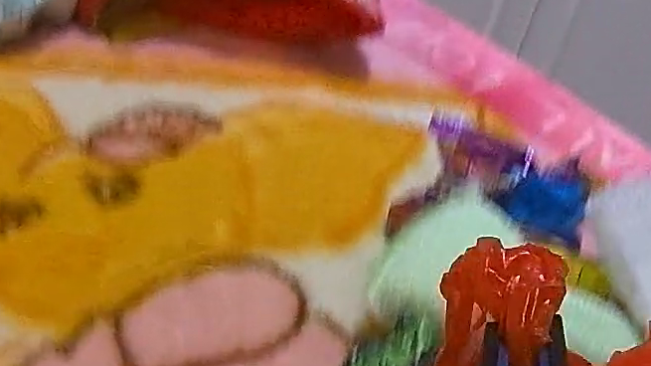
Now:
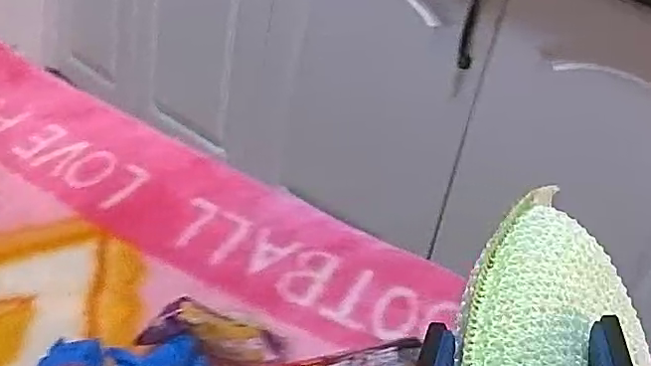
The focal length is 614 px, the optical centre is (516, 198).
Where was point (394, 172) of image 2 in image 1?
hidden
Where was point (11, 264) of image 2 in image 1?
[399, 102]
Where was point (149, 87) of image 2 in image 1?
hidden
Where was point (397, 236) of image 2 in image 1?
hidden
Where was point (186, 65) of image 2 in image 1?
hidden
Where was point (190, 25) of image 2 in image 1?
out of view
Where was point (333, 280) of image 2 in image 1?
out of view
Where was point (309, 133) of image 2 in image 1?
hidden
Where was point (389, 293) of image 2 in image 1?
out of view
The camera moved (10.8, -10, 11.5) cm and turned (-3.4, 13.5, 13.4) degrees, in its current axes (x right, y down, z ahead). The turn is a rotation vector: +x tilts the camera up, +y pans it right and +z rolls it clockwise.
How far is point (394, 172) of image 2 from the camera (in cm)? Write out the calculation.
Same point in image 1: hidden, so can't triangulate
Depth ≈ 95.4 cm
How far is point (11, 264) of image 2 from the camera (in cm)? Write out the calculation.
Same point in image 1: (399, 102)
Lens distortion: too large to triangulate
Depth ≈ 27.4 cm
